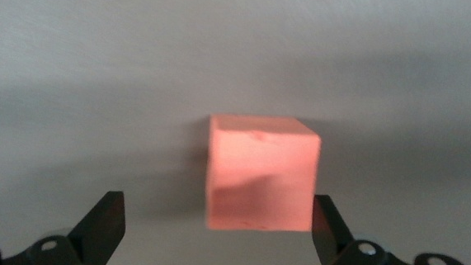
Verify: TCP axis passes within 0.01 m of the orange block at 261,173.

no

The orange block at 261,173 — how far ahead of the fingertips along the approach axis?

2.1 cm

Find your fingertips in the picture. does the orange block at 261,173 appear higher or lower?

higher

